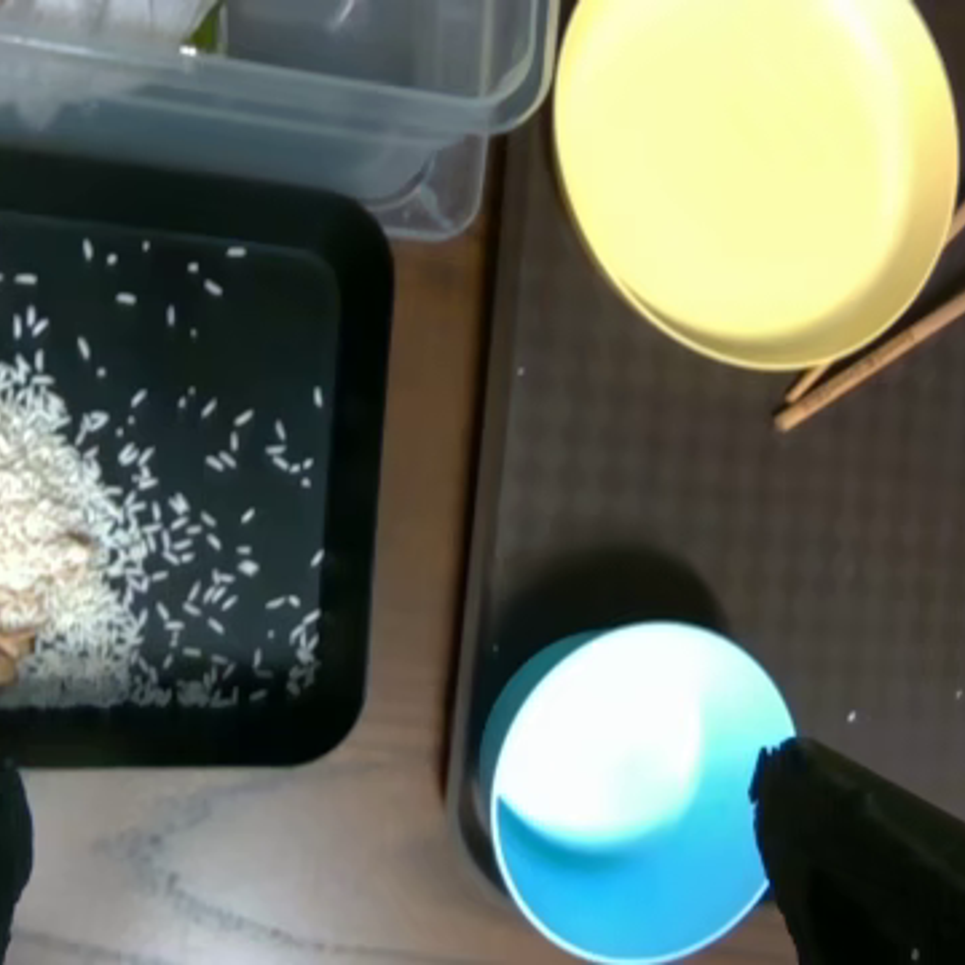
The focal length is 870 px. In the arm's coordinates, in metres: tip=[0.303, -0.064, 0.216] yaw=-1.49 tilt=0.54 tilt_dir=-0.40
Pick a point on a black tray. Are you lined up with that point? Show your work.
Black tray: pixel (280, 344)
Spot straight below the gripper: (214, 588)
Offset right in the image ~ 0.023 m
Offset up in the image ~ 0.087 m
Image right, in the arm's axes = (cos(yaw), sin(yaw)) = (cos(-1.49), sin(-1.49)) = (0.081, -0.997)
Image up, in the arm's axes = (-sin(yaw), cos(yaw)) = (0.997, 0.081)
Move = offset right * image right + offset up * image up = 0.023 * (0.081, -0.997) + 0.087 * (0.997, 0.081) = (0.089, -0.016) m
Target = tip + move = (0.303, -0.064) + (0.089, -0.016) = (0.392, -0.080) m
Distance to move = sqrt(0.089**2 + (-0.016)**2) = 0.090 m
Lined up (within 0.02 m)? 0.090 >= 0.02, so no
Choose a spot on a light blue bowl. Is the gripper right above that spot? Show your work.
Light blue bowl: pixel (636, 714)
Spot straight below the gripper: (214, 588)
Offset right in the image ~ 0.164 m
Offset up in the image ~ -0.052 m
Image right, in the arm's axes = (cos(yaw), sin(yaw)) = (cos(-1.49), sin(-1.49)) = (0.081, -0.997)
Image up, in the arm's axes = (-sin(yaw), cos(yaw)) = (0.997, 0.081)
Move = offset right * image right + offset up * image up = 0.164 * (0.081, -0.997) + (-0.052) * (0.997, 0.081) = (-0.039, -0.168) m
Target = tip + move = (0.303, -0.064) + (-0.039, -0.168) = (0.264, -0.232) m
Distance to move = sqrt((-0.039)**2 + (-0.168)**2) = 0.172 m
Lined up (within 0.02 m)? 0.172 >= 0.02, so no
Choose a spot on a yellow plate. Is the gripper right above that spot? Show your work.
Yellow plate: pixel (757, 111)
Spot straight below the gripper: (214, 588)
Offset right in the image ~ 0.221 m
Offset up in the image ~ 0.196 m
Image right, in the arm's axes = (cos(yaw), sin(yaw)) = (cos(-1.49), sin(-1.49)) = (0.081, -0.997)
Image up, in the arm's axes = (-sin(yaw), cos(yaw)) = (0.997, 0.081)
Move = offset right * image right + offset up * image up = 0.221 * (0.081, -0.997) + 0.196 * (0.997, 0.081) = (0.213, -0.204) m
Target = tip + move = (0.303, -0.064) + (0.213, -0.204) = (0.516, -0.268) m
Distance to move = sqrt(0.213**2 + (-0.204)**2) = 0.295 m
Lined up (within 0.02 m)? 0.295 >= 0.02, so no
